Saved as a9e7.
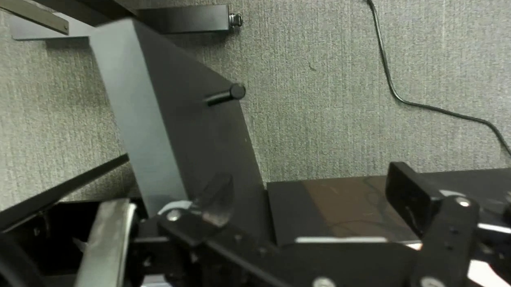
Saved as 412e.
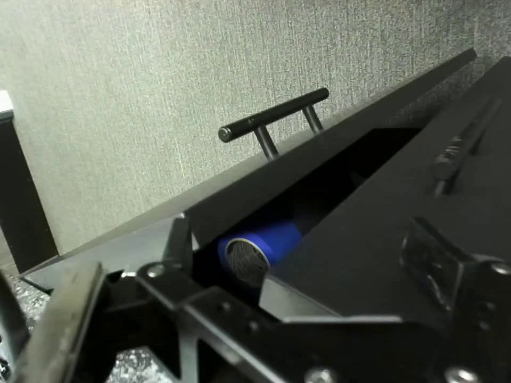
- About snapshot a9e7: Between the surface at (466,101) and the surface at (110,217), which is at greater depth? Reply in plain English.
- The surface at (466,101), I'd say.
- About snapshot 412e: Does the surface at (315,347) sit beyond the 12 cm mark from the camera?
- no
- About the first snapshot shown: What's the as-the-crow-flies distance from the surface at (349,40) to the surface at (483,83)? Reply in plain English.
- About 45.0 cm, straight-line.
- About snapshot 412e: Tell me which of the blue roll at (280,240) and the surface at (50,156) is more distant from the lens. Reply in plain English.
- The surface at (50,156) is more distant.
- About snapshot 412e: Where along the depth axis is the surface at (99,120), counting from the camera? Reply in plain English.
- Roughly 163.6 cm from the viewpoint.
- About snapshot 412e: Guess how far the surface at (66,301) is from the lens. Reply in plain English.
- Around 9.7 cm.
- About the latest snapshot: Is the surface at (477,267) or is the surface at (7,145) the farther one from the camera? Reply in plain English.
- I think the surface at (7,145).
